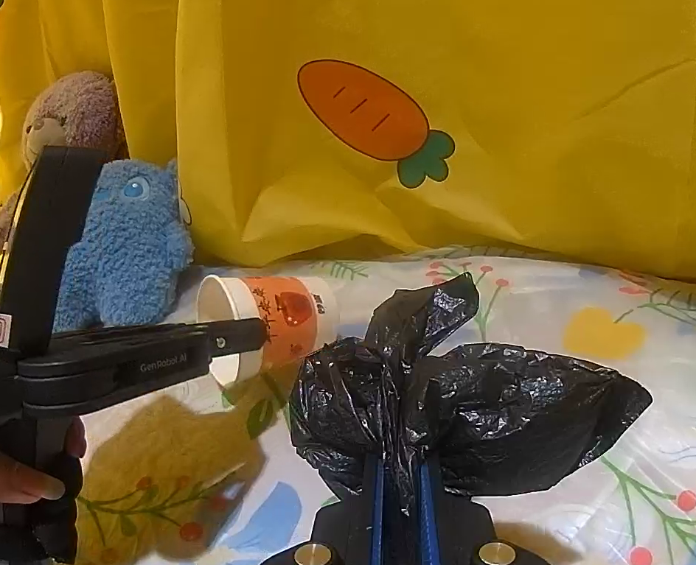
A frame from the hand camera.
Prompt: the camera and the point at (193, 239) less than 0.92 meters apart?
Response: Yes.

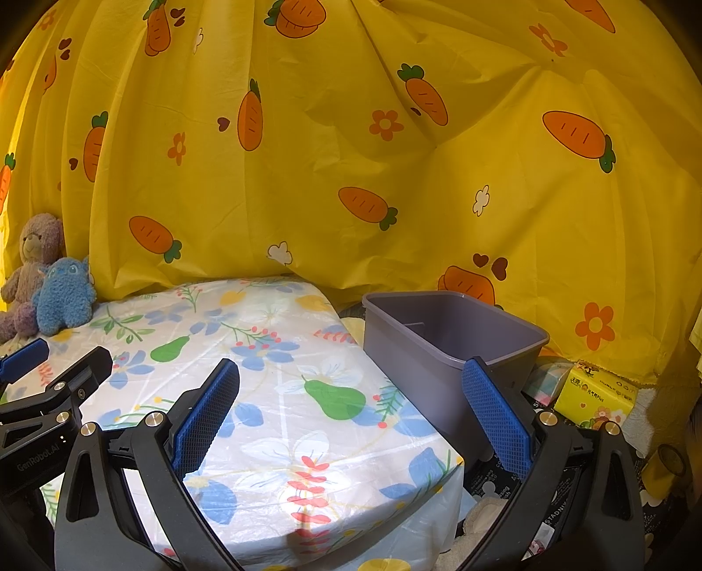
Prompt: the camera and the point at (514, 422) less than 0.027 meters apart?
Response: No.

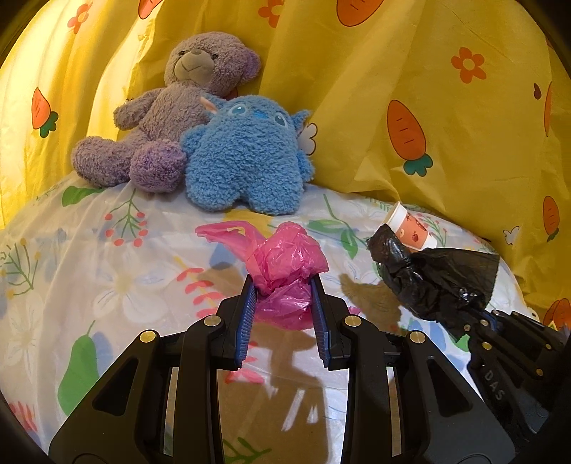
Prompt: the camera and the point at (246, 364) less than 0.3 meters apart?
Response: Yes.

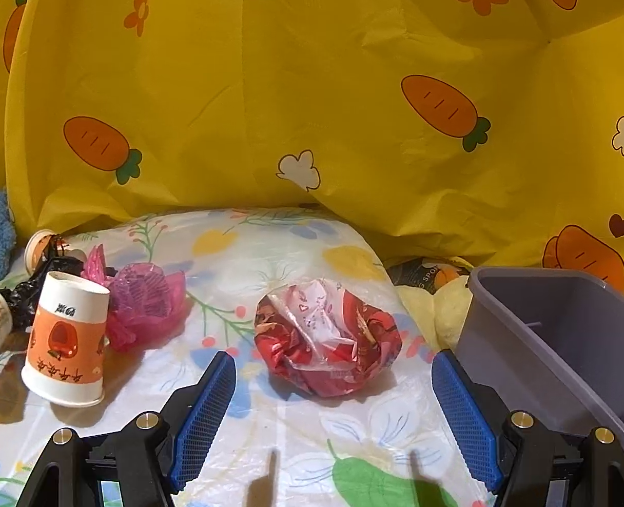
Prompt: the camera and the point at (167, 242) less than 0.29 meters apart?
Response: No.

